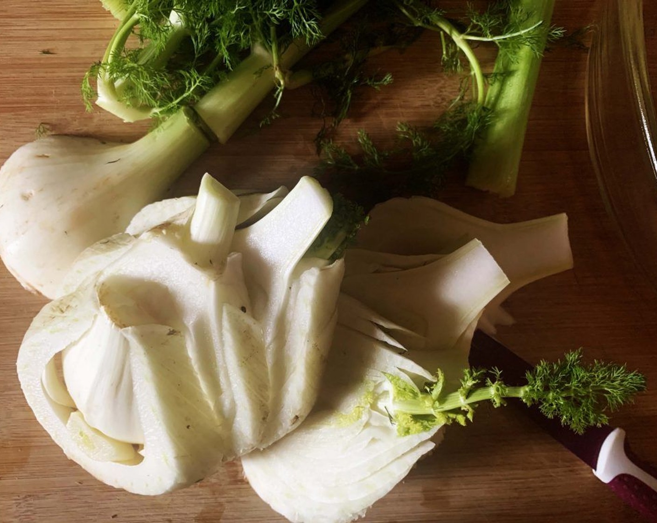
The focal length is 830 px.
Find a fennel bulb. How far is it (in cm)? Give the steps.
Pixel: (183, 341)
Edge pixels: (59, 443), (330, 214)
Apparent size = sqrt((330 - 59)^2 + (443 - 214)^2) = 355 px
Actual size: about 14.7 cm
Depth = focal length * actual size / apparent size = 830 * 14.7 / 355 = 34.4 cm
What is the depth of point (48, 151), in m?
0.389
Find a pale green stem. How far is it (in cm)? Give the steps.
Pixel: (452, 401)
Edge pixels: (394, 409), (526, 389)
Apparent size = sqrt((526 - 394)^2 + (409 - 389)^2) = 134 px
Actual size: about 5.4 cm
Depth = focal length * actual size / apparent size = 830 * 5.4 / 134 = 33.4 cm
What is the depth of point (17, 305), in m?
0.406
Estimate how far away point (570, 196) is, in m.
0.422
